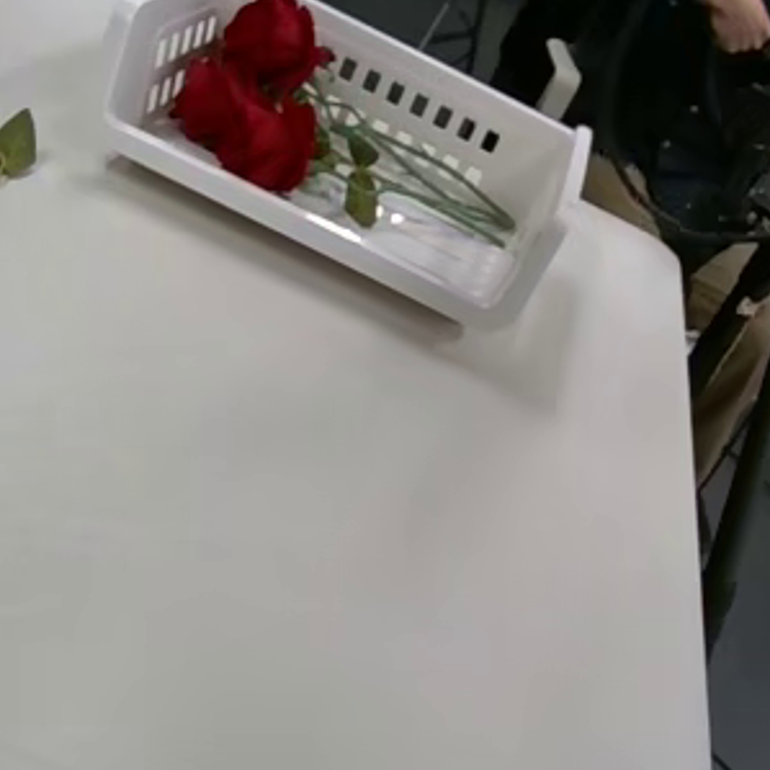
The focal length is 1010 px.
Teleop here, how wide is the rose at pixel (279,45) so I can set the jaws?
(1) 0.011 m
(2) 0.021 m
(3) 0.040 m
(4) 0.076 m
(4) 0.076 m
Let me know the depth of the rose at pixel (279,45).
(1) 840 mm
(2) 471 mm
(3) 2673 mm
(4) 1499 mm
(1) 840 mm
